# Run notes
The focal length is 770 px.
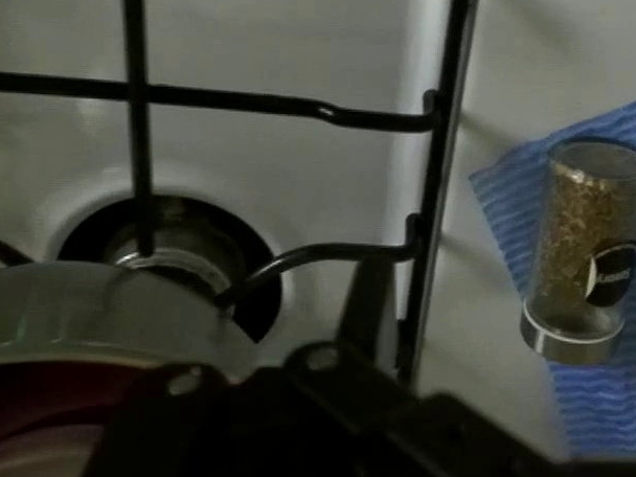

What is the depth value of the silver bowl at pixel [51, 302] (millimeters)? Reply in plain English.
The camera is 240 millimetres from the silver bowl at pixel [51, 302].
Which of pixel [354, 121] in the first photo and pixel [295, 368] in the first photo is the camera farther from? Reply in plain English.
That would be pixel [354, 121] in the first photo.
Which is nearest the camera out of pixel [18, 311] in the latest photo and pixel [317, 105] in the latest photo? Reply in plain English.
Pixel [18, 311] in the latest photo, by the look of it.
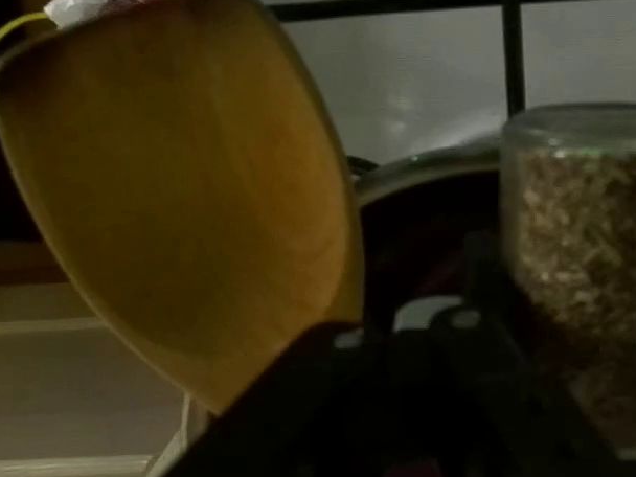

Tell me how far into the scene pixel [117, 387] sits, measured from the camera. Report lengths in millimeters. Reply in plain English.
I'd say 1137 millimetres.
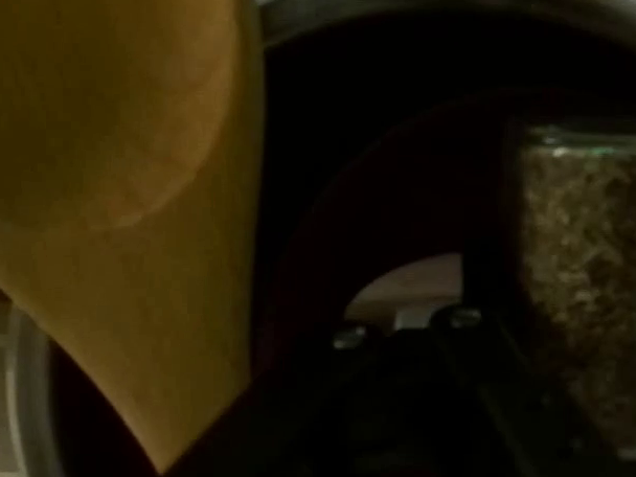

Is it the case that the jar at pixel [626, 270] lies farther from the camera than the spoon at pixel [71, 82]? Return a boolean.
False
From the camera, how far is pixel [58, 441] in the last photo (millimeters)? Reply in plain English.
I'd say 165 millimetres.
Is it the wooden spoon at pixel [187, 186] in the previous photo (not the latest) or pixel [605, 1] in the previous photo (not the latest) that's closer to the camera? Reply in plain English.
The wooden spoon at pixel [187, 186] in the previous photo (not the latest), by the look of it.
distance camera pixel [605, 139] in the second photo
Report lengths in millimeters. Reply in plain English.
It's about 126 millimetres away.
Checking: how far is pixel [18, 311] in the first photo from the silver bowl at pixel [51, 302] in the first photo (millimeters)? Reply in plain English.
It's about 9 millimetres.
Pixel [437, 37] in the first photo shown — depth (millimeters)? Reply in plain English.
Pixel [437, 37] in the first photo shown sits about 302 millimetres away.
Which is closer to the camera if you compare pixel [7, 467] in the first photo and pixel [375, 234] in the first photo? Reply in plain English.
Pixel [7, 467] in the first photo is closest.
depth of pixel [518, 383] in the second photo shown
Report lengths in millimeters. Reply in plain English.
Roughly 99 millimetres from the viewpoint.
